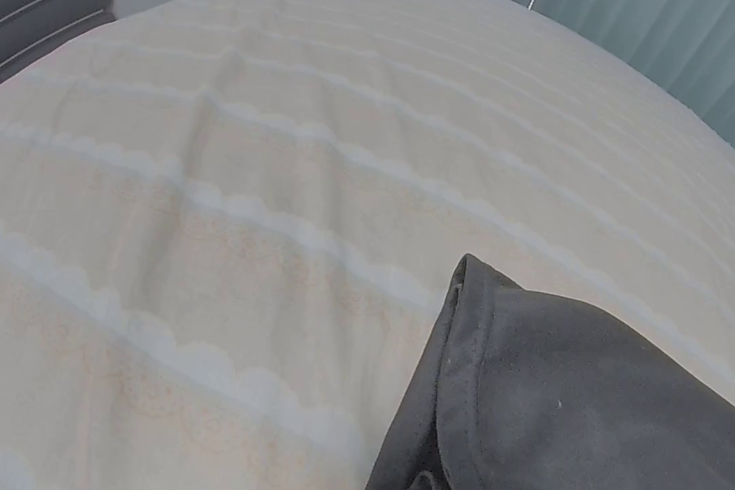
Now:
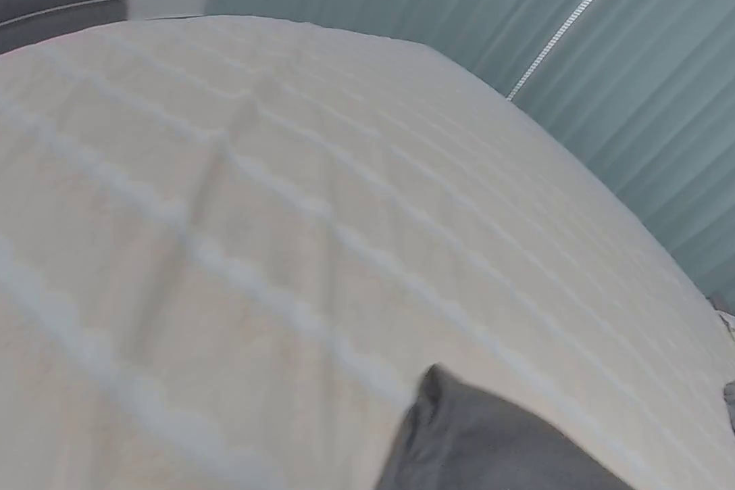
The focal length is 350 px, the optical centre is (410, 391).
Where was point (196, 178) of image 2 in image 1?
[188, 134]
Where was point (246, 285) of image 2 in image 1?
[247, 217]
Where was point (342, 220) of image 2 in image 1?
[344, 139]
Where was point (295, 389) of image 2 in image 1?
[304, 308]
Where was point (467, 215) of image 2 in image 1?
[489, 115]
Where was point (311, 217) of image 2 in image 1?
[310, 142]
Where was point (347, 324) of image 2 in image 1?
[358, 236]
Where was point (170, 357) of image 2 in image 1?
[176, 298]
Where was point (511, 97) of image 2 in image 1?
[531, 6]
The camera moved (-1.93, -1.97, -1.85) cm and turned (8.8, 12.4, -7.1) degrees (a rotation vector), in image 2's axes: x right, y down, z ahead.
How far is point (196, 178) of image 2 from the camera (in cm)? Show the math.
In image 1: (188, 134)
Lens distortion: too large to triangulate
Depth ≈ 16.8 cm
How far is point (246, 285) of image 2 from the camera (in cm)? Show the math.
In image 1: (247, 217)
Lens distortion: too large to triangulate
Depth ≈ 15.9 cm
